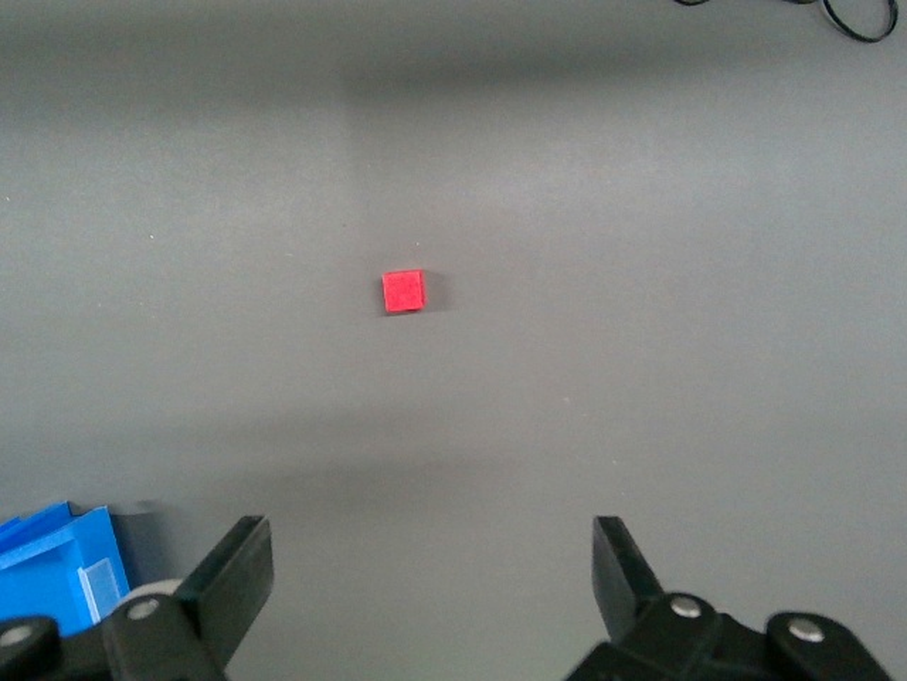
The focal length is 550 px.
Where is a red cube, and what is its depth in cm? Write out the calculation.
Location: (404, 287)
Edges: (402, 272), (406, 311)
Span in the image = sqrt((406 - 402)^2 + (311 - 272)^2) = 39 px
Physical span: about 3.9 cm
Distance from the camera = focal length * physical span / span in the image = 550 * 3.9 / 39 = 55.0 cm
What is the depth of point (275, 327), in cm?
56.7
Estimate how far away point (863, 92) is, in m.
0.520
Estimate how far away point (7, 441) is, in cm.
59.2
